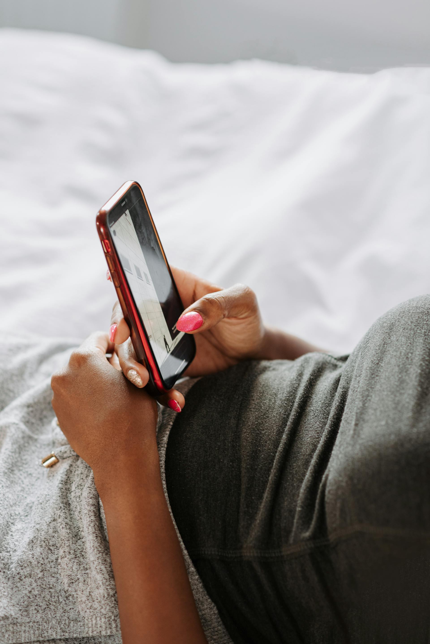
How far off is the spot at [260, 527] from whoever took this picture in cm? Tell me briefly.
Roughly 39.6 cm.
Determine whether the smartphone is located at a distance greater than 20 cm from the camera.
Yes.
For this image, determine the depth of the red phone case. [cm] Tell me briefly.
I'd say 40.0 cm.
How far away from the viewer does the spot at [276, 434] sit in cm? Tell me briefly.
It's about 42.9 cm away.
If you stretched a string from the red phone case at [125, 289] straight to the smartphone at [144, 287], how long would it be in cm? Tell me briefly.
roughly 3.6 cm
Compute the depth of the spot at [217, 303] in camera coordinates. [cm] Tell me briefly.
About 46.3 cm from the camera.
